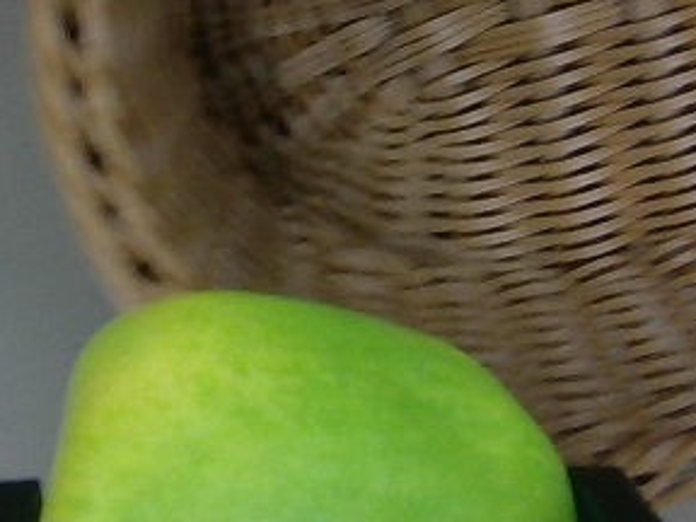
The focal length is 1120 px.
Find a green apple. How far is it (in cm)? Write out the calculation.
Location: (303, 501)
Opposite edges: (49, 494), (569, 494)
Span in the image = 569 − 49 = 520 px
Physical span ≈ 6.7 cm
Depth = focal length × physical span ÷ span in the image = 1120 × 6.7 ÷ 520 = 14.4 cm
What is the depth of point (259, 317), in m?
0.158
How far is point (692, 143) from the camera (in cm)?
30.0
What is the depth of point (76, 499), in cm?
14.1
